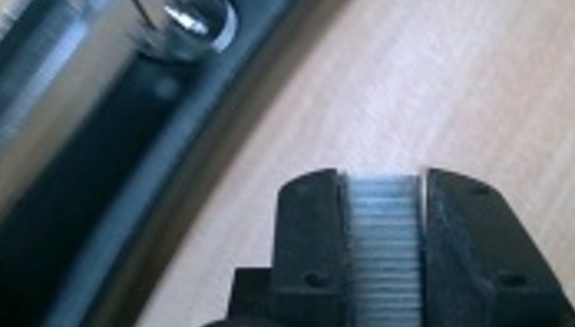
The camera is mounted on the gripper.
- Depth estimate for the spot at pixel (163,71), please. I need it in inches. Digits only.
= 5.9
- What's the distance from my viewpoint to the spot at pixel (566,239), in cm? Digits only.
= 14.3
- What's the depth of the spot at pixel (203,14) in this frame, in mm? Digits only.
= 154
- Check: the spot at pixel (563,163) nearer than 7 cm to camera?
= No.
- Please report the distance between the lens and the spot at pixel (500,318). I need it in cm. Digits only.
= 7.6
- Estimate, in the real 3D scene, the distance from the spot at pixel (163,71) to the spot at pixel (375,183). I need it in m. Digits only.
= 0.054
